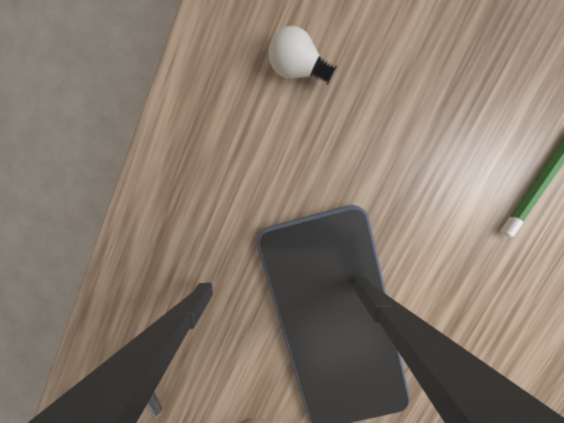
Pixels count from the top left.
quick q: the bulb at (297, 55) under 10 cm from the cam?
No
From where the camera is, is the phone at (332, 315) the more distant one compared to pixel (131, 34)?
No
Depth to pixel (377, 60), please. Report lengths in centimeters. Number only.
16.4
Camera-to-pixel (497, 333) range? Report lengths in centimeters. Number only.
18.9
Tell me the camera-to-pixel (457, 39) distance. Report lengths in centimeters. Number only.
16.2
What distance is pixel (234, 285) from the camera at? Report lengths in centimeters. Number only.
18.7
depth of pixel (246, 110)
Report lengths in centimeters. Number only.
17.0
